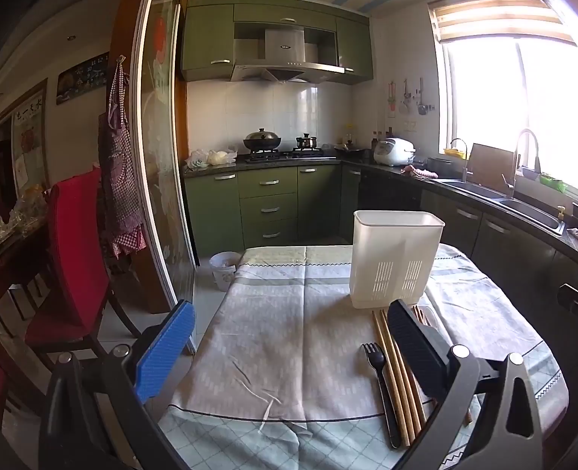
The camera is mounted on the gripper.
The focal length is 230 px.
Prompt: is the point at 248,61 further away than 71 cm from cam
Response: Yep

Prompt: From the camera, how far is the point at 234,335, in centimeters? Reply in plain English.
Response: The depth at the point at 234,335 is 33 cm.

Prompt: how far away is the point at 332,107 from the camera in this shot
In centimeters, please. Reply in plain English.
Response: Seen from the camera, the point at 332,107 lies at a depth of 221 cm.

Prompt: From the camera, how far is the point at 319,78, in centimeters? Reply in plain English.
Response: In camera coordinates, the point at 319,78 has a depth of 185 cm.

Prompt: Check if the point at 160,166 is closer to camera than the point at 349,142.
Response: Yep

